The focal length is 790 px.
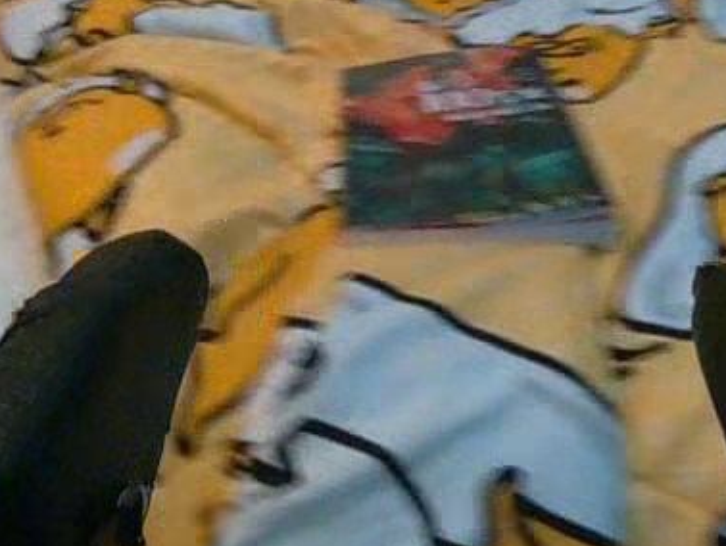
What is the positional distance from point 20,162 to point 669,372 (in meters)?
0.390

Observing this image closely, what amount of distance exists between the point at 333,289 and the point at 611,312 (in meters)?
0.133

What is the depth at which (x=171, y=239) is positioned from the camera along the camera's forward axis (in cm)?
10.0

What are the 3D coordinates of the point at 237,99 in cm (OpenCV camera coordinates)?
(-8.3, -11.3, 51.4)

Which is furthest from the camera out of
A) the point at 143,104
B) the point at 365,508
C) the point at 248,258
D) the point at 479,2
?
the point at 479,2

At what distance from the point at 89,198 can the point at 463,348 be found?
0.735 feet

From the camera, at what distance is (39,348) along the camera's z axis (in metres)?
0.070

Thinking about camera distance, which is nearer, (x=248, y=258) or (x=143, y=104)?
(x=248, y=258)

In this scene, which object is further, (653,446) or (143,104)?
(143,104)

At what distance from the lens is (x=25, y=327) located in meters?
0.075

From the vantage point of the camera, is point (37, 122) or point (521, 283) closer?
point (521, 283)

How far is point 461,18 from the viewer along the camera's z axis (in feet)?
2.208

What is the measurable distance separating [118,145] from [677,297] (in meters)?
0.317

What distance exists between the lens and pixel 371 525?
308 millimetres

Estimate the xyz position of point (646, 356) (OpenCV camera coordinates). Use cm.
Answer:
(12.9, 3.8, 36.1)

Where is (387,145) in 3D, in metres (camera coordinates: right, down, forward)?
(0.014, -0.076, 0.467)

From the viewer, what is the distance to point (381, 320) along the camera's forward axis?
13.65 inches

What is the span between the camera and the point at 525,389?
0.335 m

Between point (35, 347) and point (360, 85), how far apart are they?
47.9 cm

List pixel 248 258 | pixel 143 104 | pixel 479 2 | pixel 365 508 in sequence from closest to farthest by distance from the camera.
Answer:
pixel 365 508
pixel 248 258
pixel 143 104
pixel 479 2

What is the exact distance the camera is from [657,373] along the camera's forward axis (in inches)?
13.98

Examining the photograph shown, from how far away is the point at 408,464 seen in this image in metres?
0.318

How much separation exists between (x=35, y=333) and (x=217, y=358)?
0.290 m
